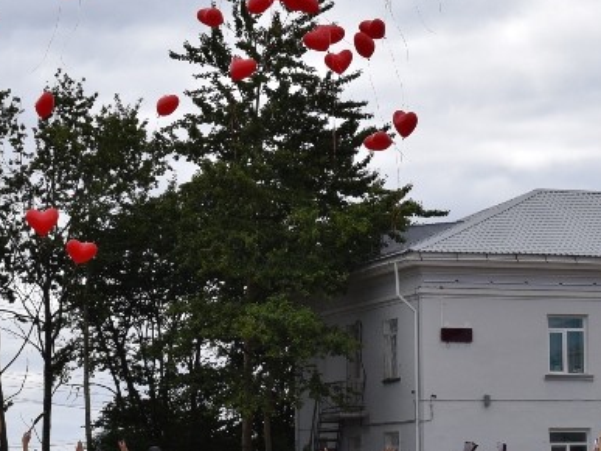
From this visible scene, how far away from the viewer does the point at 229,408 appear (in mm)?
52895

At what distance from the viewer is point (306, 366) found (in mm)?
53900

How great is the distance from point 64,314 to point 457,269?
13.4m

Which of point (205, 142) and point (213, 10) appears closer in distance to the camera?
point (213, 10)

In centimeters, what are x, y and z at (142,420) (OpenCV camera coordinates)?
(-481, 591, 6089)

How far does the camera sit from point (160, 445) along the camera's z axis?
197 ft

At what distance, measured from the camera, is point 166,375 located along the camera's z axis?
58979 millimetres

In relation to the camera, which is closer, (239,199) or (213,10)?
(213,10)

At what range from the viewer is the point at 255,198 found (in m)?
52.3

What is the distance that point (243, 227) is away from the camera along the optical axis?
5205 cm

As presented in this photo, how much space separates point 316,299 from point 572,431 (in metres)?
9.57

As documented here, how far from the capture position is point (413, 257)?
51.0 m

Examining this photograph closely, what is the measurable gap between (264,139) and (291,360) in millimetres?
6319

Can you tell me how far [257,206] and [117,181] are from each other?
7254 mm

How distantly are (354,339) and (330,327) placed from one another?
761 mm

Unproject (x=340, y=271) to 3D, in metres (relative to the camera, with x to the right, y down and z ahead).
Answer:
(1.08, 1.22, 53.43)

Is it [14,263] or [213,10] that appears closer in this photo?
[213,10]

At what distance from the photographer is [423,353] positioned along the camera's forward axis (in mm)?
50761

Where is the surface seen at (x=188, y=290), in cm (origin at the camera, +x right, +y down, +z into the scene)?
(-332, 191, 5938)

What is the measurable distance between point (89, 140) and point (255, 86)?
6502 mm

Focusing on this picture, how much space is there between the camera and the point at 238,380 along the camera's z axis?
52593 millimetres
